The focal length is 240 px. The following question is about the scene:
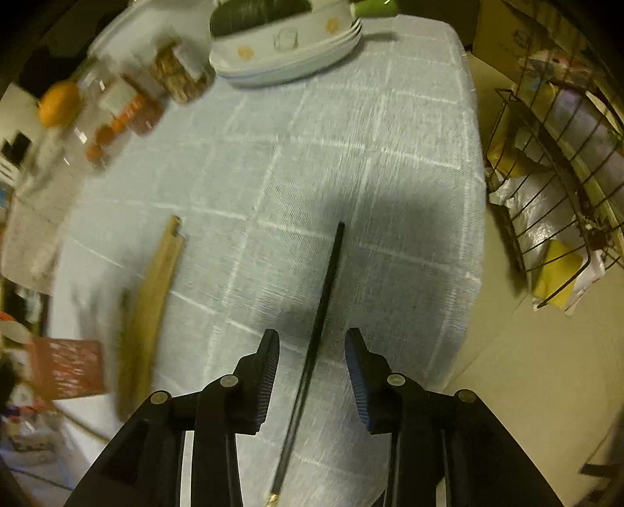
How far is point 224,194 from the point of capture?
0.568ft

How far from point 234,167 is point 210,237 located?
62mm

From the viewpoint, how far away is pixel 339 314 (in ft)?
0.456

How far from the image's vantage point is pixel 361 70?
16.6cm

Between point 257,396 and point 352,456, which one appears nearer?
point 257,396

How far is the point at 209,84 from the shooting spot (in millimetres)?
216

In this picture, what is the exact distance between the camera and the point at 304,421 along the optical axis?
13.2cm

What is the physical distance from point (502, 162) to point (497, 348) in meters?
0.314

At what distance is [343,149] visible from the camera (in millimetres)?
156

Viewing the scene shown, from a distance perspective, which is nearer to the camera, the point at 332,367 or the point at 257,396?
the point at 257,396

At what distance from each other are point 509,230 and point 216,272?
0.422 m

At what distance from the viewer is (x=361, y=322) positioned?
5.33 inches

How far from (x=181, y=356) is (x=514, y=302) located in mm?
493

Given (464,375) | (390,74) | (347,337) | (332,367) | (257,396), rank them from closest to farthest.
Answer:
1. (257,396)
2. (347,337)
3. (332,367)
4. (390,74)
5. (464,375)

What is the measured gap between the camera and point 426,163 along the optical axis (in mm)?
139

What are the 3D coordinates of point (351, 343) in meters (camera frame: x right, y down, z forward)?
(0.017, 0.031, 0.105)

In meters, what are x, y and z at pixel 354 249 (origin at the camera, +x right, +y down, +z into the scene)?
(0.025, -0.015, 0.143)

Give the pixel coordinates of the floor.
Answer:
[518,374]
